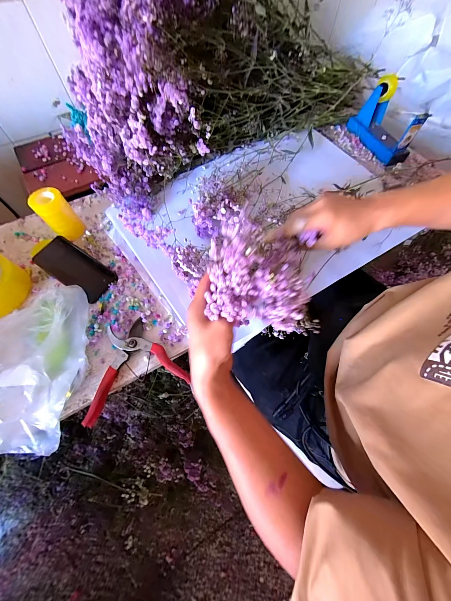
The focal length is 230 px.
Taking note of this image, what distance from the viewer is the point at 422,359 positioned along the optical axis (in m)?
0.21

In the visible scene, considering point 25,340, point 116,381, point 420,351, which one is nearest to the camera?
point 420,351

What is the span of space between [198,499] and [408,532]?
2.721 feet

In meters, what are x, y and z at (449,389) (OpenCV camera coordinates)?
(0.175, 0.070, 0.181)

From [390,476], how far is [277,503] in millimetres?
121

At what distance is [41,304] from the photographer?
14.96 inches

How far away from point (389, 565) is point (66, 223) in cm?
66.4

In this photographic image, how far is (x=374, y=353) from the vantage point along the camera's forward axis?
0.30 meters

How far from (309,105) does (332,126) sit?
94 mm

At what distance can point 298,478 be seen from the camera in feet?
0.87

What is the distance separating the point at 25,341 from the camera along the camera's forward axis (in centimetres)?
32.9

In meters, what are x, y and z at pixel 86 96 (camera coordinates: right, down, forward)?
(-0.292, -0.430, 0.489)

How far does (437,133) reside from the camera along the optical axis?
0.83 meters

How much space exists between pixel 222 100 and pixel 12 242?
1.964 ft

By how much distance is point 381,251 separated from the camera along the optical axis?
0.49 meters

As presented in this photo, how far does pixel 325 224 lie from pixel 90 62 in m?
0.53

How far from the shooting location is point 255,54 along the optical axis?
0.56 meters

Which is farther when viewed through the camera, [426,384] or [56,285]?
[56,285]

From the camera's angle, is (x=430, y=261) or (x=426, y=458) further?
(x=430, y=261)

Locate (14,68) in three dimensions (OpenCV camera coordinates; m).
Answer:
(-0.542, -0.594, 0.595)

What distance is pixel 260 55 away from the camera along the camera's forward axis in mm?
565

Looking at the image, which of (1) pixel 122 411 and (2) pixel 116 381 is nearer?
(2) pixel 116 381

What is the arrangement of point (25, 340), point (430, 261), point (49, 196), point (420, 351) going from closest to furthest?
1. point (420, 351)
2. point (25, 340)
3. point (49, 196)
4. point (430, 261)
